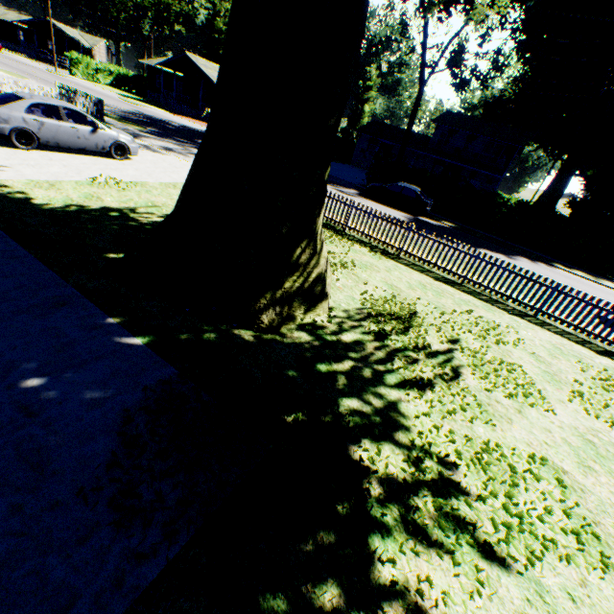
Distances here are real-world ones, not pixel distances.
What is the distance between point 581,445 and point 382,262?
7142 mm

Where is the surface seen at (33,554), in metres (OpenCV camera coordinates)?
(-2.12, 1.91, 2.38)

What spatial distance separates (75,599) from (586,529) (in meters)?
5.57

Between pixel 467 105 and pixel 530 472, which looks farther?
pixel 467 105

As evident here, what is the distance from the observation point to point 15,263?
529cm

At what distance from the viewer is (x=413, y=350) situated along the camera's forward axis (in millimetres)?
6395

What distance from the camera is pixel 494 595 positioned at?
3.00 metres

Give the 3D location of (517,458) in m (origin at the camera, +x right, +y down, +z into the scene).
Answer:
(3.18, 2.28, 4.64)

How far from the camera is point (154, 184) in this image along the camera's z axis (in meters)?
11.3

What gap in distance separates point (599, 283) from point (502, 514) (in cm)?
2191

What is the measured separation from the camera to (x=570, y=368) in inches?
305

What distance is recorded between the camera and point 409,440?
14.3ft

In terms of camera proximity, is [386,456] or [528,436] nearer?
[386,456]

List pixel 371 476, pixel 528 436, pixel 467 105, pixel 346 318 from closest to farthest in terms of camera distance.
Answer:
pixel 371 476, pixel 528 436, pixel 346 318, pixel 467 105

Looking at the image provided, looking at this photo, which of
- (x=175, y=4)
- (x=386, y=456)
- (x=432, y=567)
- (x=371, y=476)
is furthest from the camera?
(x=175, y=4)

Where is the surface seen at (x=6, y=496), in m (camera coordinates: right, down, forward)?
(-2.57, 1.62, 2.62)

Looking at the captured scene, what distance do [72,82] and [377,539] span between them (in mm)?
53586

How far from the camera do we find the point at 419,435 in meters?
4.43

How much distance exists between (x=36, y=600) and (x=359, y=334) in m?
5.39

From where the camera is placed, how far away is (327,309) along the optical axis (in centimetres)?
675

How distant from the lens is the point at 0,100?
392 inches

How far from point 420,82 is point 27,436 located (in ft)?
108

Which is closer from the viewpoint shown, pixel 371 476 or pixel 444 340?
pixel 371 476
